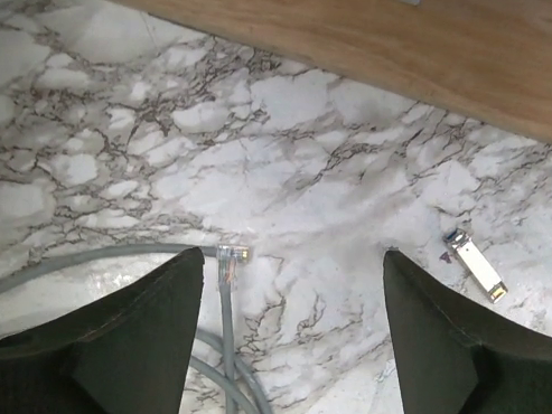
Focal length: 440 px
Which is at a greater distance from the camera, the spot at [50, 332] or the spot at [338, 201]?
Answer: spot at [338, 201]
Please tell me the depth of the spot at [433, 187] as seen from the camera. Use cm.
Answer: 31.7
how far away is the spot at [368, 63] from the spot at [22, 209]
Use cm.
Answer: 26.4
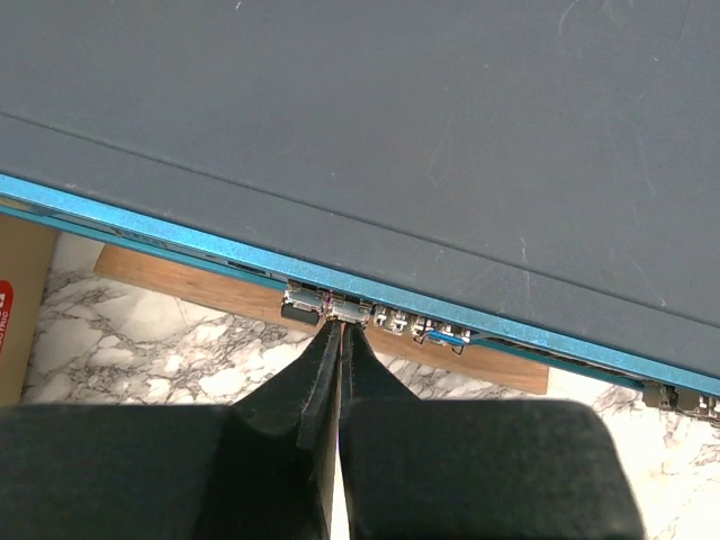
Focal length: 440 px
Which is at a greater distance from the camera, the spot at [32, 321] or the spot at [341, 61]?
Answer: spot at [32, 321]
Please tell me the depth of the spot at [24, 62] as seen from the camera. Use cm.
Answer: 11.9
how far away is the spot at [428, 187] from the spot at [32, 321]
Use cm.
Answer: 39.8
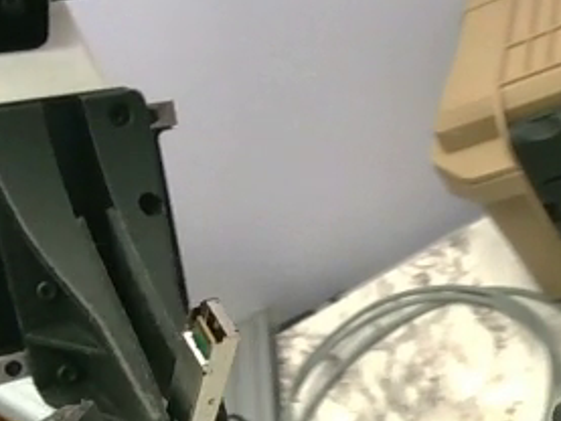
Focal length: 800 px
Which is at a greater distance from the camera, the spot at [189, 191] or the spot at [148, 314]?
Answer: spot at [189, 191]
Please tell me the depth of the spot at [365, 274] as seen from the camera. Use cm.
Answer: 90.6
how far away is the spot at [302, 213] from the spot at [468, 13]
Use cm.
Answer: 28.8
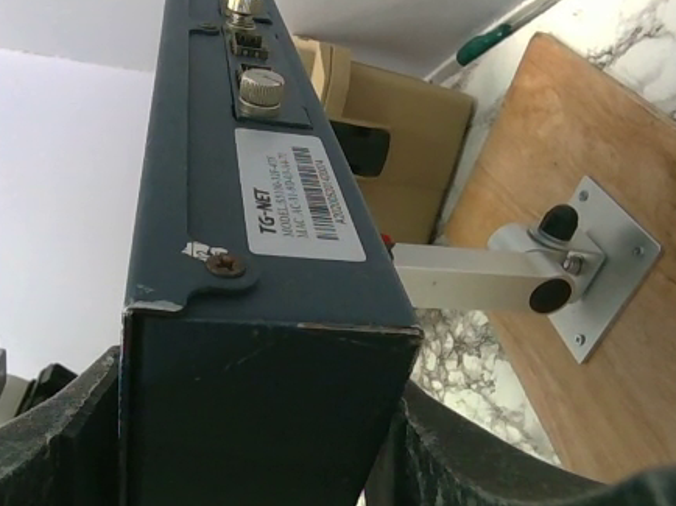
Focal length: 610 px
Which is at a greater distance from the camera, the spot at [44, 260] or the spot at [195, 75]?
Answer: spot at [44, 260]
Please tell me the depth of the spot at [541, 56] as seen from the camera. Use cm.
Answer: 56.0
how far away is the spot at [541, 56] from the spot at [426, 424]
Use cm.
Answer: 53.3
